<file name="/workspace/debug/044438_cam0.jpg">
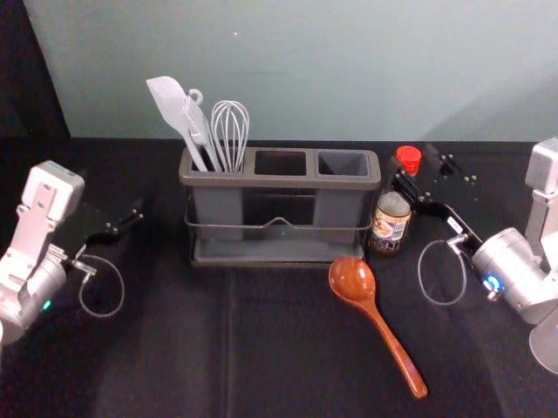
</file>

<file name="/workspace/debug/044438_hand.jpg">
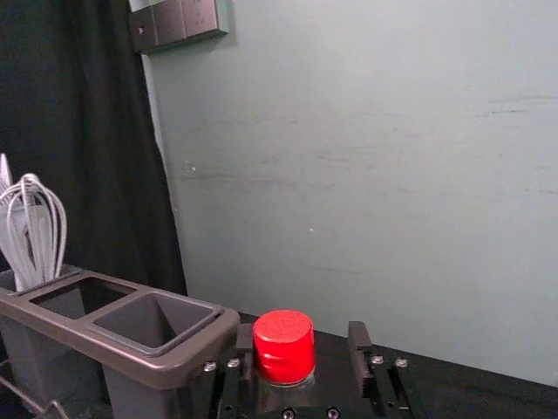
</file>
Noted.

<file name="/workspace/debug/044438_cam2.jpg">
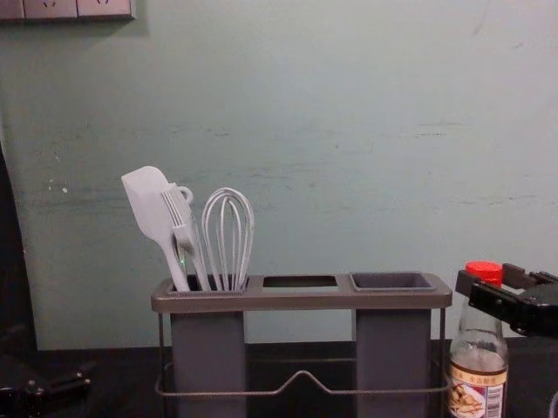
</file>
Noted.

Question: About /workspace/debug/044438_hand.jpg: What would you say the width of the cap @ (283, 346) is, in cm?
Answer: Roughly 2.9 centimeters.

